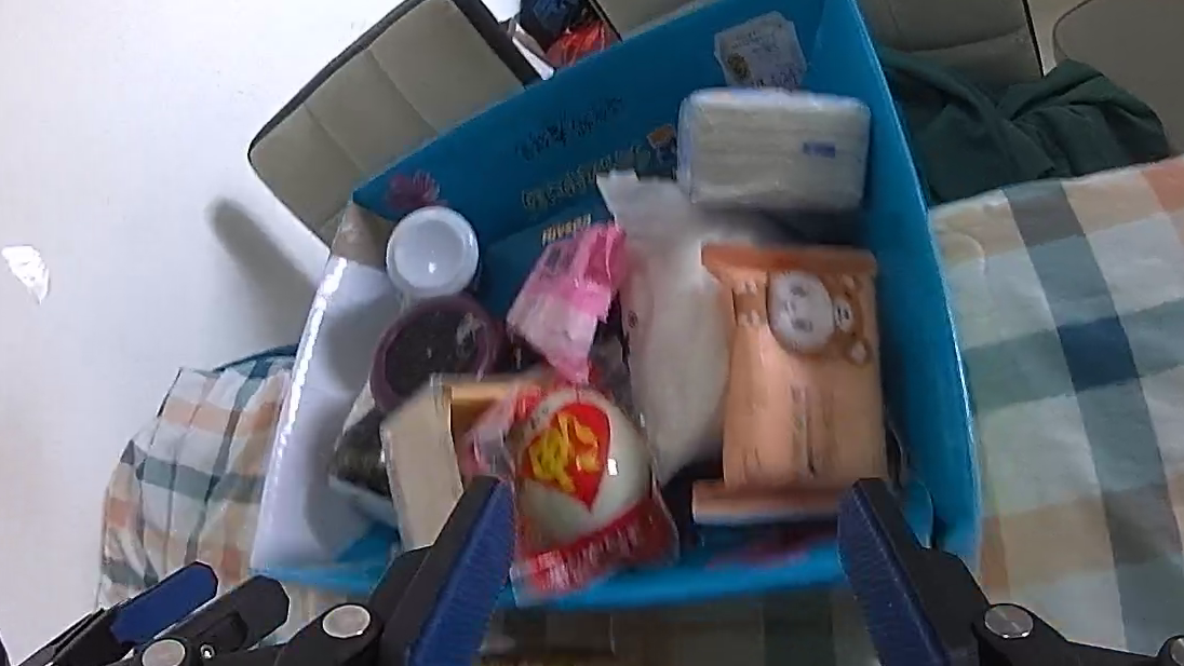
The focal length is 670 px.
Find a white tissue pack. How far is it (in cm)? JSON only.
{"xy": [778, 151], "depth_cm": 22.7}
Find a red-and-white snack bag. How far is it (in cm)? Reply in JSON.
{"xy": [578, 480], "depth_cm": 20.0}
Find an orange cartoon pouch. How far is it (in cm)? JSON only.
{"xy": [805, 383], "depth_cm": 19.1}
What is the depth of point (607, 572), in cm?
19.6
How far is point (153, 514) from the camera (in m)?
0.52
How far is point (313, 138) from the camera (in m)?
0.71
